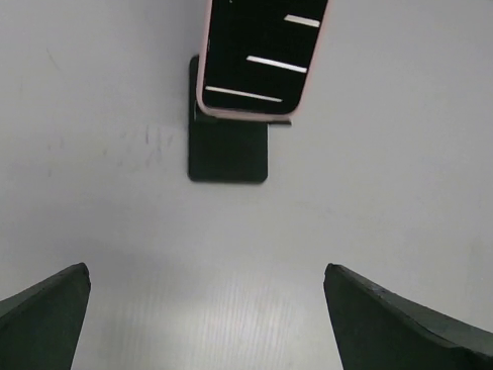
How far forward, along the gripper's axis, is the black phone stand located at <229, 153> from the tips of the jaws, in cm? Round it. 19
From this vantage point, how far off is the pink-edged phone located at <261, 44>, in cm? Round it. 25
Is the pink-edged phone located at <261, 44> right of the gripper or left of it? right
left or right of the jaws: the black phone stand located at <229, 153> right
